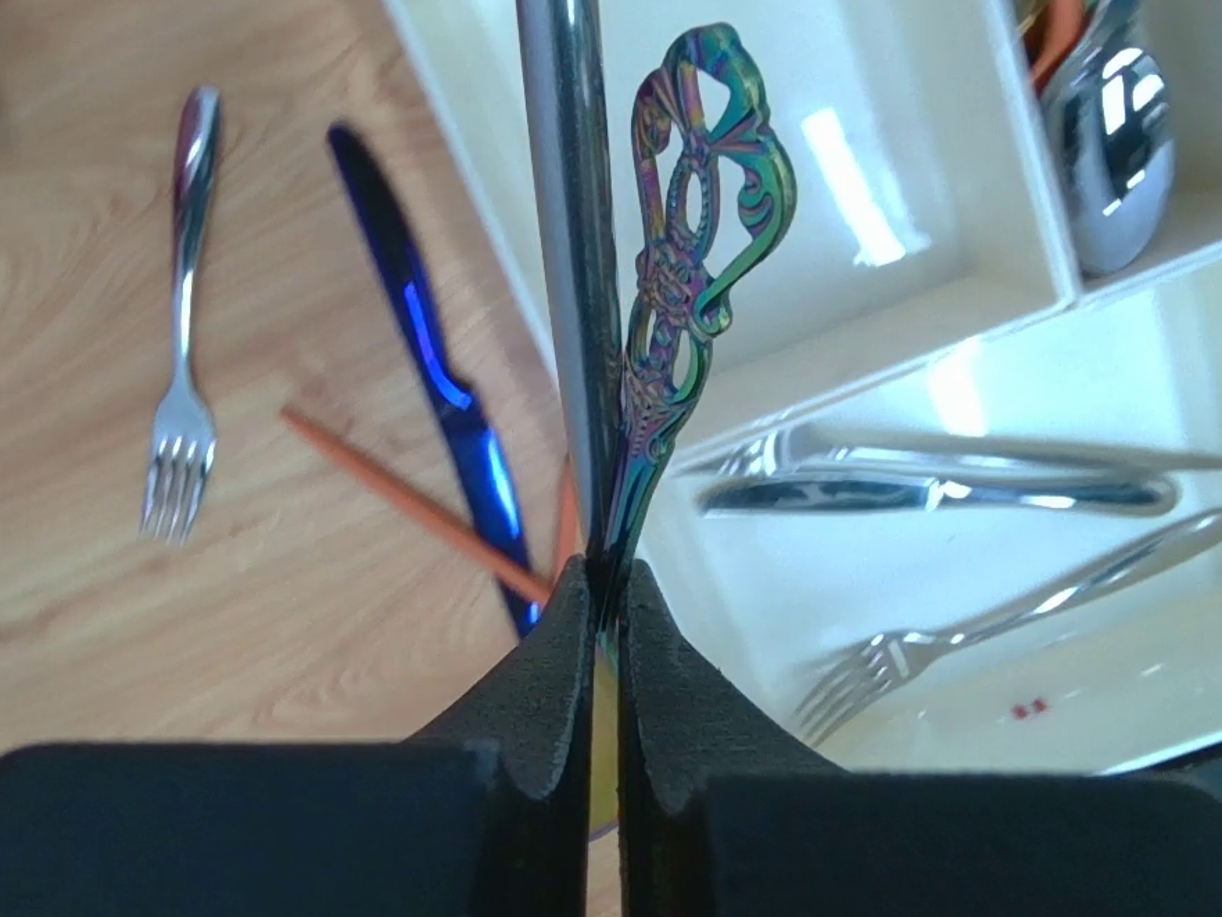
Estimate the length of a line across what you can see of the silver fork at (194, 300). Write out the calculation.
True size ≈ 17.5 cm
Opposite edges: (172, 542), (215, 89)
Size in the image = √((215 − 172)² + (542 − 89)²) = 455 px
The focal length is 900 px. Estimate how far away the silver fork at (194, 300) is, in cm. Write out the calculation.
Distance from the camera = focal length × true size / size in the image = 900 × 17.5 / 455 = 34.6 cm
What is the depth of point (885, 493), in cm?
35.1
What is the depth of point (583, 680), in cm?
9.4
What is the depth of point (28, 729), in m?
0.393
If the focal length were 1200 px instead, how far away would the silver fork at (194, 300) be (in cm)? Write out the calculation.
Distance from the camera = focal length × true size / size in the image = 1200 × 17.5 / 455 = 46.2 cm
